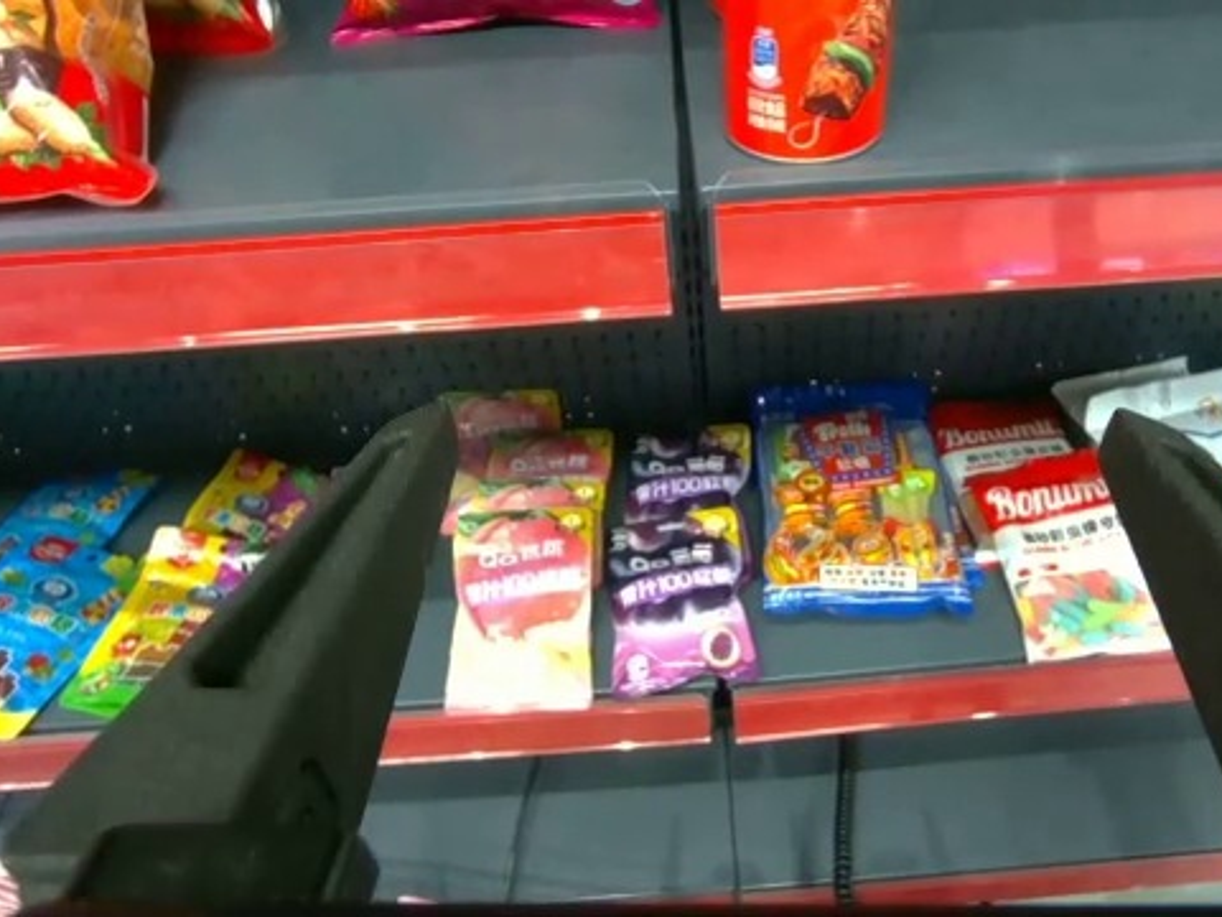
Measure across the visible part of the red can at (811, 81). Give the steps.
True size: about 6.1 cm
Opposite edges: (726, 81), (887, 81)
Size in pixels = 887 - 726 = 161 px
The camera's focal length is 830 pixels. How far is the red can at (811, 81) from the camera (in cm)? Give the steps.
Depth = focal length * true size / size in pixels = 830 * 6.1 / 161 = 31.4 cm
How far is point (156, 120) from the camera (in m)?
0.367
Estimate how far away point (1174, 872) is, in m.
0.915
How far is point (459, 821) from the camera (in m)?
0.941
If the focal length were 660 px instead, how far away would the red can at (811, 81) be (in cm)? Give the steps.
Depth = focal length * true size / size in pixels = 660 * 6.1 / 161 = 25.0 cm
